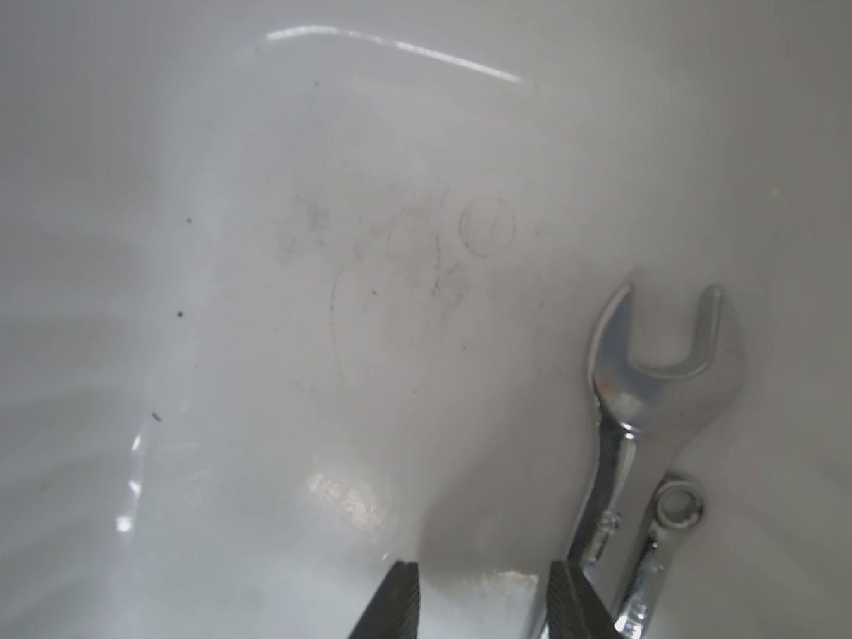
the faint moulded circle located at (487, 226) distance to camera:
8.9 cm
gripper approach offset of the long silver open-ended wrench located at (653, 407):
1.7 cm
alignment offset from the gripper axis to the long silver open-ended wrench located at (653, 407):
Right: 3.7 cm / up: 2.9 cm
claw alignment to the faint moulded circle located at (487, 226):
Left: 0.1 cm / up: 6.6 cm
